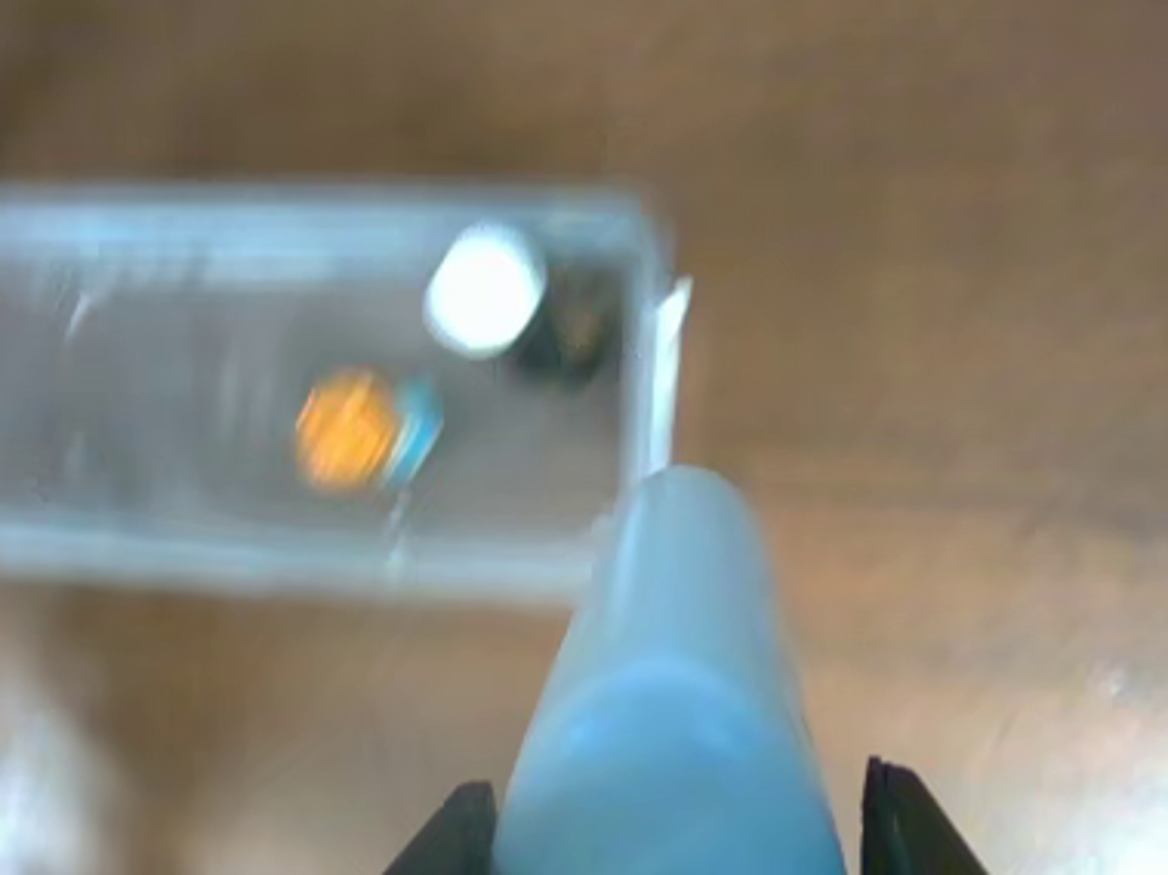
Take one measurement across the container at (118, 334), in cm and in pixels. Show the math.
Real size ≈ 18.5 cm
Edge pixels: (259, 590), (267, 190)
Apparent size = √((267 − 259)² + (590 − 190)²) = 400 px
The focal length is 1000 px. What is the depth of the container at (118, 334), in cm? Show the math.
Distance from the camera = focal length × real size / apparent size = 1000 × 18.5 / 400 = 46.2 cm
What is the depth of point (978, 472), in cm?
40.3
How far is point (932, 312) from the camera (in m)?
0.404
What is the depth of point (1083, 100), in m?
0.391
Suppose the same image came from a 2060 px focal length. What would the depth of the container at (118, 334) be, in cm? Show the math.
Distance from the camera = focal length × real size / apparent size = 2060 × 18.5 / 400 = 95.3 cm
